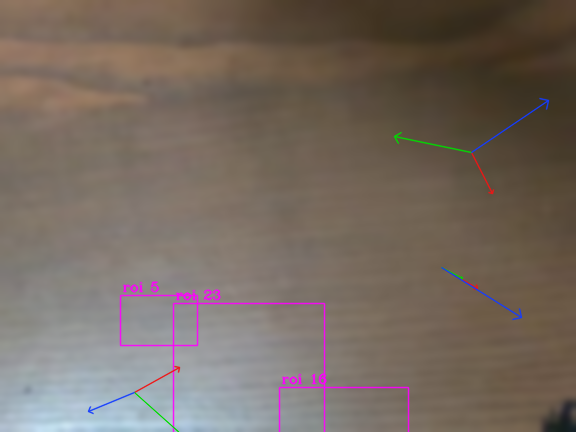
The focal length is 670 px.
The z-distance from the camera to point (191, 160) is 27.1 cm.
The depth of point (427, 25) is 28.1 cm.
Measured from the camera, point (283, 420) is 27.1 cm away.
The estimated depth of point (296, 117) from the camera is 27.5 cm.
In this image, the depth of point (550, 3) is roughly 28.6 cm.
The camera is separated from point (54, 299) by 26.3 cm.
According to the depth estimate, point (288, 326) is 27.3 cm from the camera.
